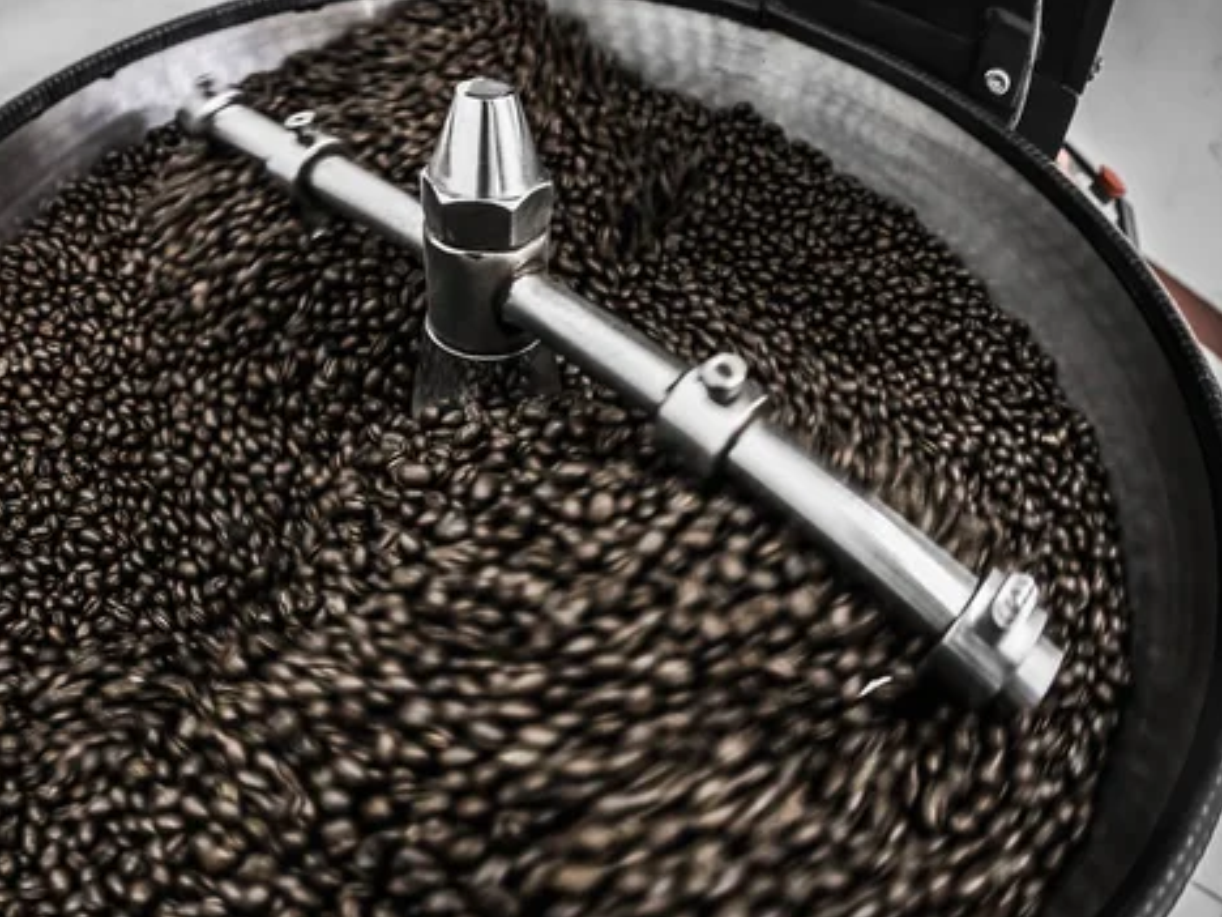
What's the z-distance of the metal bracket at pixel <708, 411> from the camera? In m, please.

0.508 m

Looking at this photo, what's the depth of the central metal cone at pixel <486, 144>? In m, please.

0.532 m

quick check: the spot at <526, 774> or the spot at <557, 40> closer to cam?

the spot at <526, 774>

